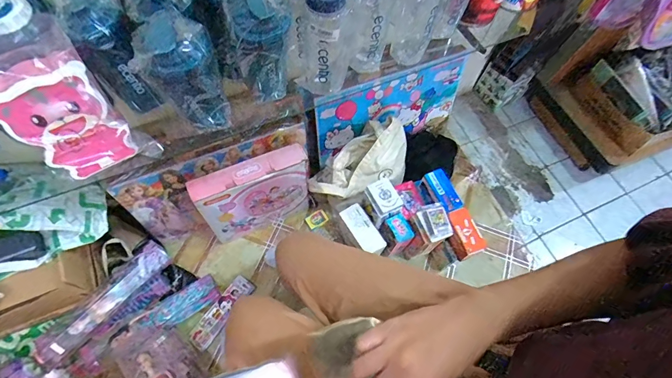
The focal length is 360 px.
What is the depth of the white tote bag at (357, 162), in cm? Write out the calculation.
Opposite edges: (308, 180), (405, 155)
Actual span ≈ 28.2 cm
Apparent span = √((405 − 308)² + (180 − 155)²) = 100 px
Distance from the camera = focal length × actual span ÷ apparent span = 360 × 28.2 ÷ 100 = 101.5 cm
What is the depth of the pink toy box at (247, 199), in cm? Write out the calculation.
Opposite edges: (191, 201), (307, 158)
Actual span ≈ 33.8 cm
Apparent span = √((307 − 191)² + (201 − 158)²) = 124 px
Distance from the camera = focal length × actual span ÷ apparent span = 360 × 33.8 ÷ 124 = 98.1 cm
